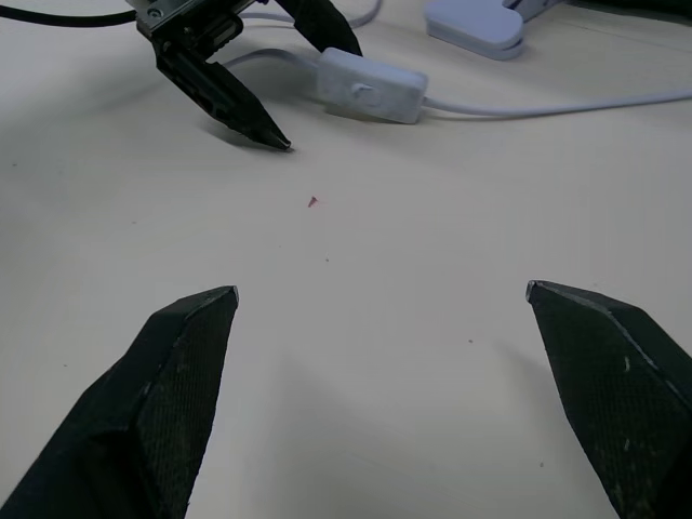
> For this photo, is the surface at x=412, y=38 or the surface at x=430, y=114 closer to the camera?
the surface at x=430, y=114
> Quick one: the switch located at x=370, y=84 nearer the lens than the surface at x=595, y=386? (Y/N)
N
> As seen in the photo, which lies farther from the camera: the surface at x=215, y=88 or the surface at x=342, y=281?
the surface at x=215, y=88
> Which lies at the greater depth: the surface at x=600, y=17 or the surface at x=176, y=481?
the surface at x=600, y=17
